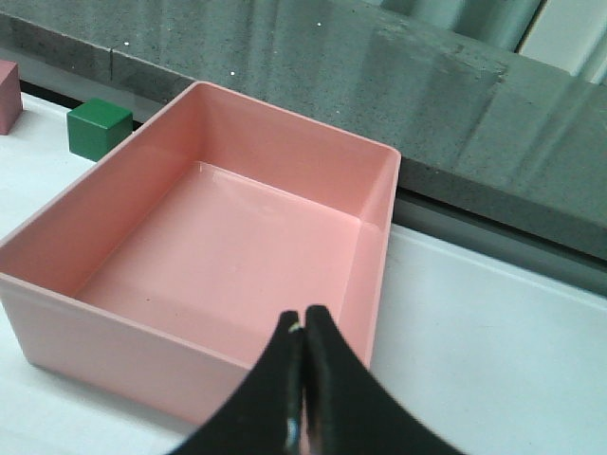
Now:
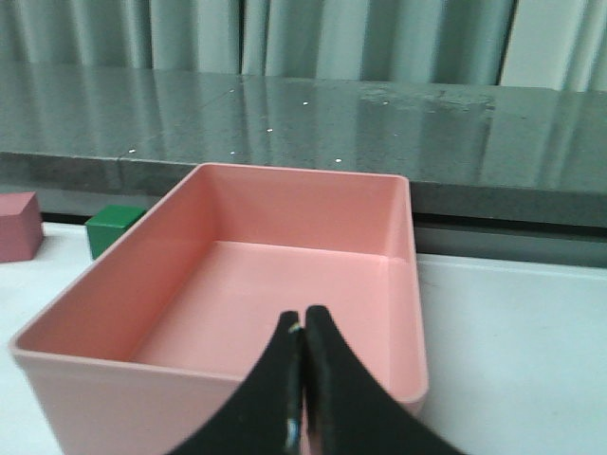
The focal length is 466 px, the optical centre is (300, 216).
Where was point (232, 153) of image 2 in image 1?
[232, 73]
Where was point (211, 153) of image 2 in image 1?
[209, 67]
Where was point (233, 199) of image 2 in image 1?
[224, 126]
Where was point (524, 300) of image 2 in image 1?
[470, 293]
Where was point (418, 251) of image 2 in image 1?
[391, 222]
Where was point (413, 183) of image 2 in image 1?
[404, 158]
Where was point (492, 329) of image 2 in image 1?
[435, 315]
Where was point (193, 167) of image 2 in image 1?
[189, 82]
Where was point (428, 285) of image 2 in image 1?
[389, 258]
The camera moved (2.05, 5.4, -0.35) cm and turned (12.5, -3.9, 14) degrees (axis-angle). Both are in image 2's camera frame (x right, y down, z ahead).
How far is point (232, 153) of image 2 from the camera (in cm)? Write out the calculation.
Same point in image 1: (232, 73)
Lens distortion: small
Without the rotation = (232, 73) rotated by (-12.5, 3.9, -14) degrees = (247, 194)
Disparity in y = 194 - 153 = 41 px
Pixels from centre = 194 - 216 = -22 px
Depth = (focal length × move down - pixels from centre × move ahead) / disparity = (466 × 5.4 - (-22) × (-0.35)) / 41 = (2516.4 - 7.7) / 41 = 2508.7 / 41 = 61.2 cm
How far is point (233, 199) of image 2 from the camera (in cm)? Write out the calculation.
Same point in image 1: (224, 126)
Lens distortion: small
Without the rotation = (224, 126) rotated by (-12.5, 3.9, -14) degrees = (250, 245)
Disparity in y = 245 - 199 = 46 px
Pixels from centre = 245 - 216 = 29 px
Depth = (focal length × move down - pixels from centre × move ahead) / disparity = (466 × 5.4 - 29 × (-0.35)) / 46 = (2516.4 - (-10.15)) / 46 = 2526.55 / 46 = 54.9 cm
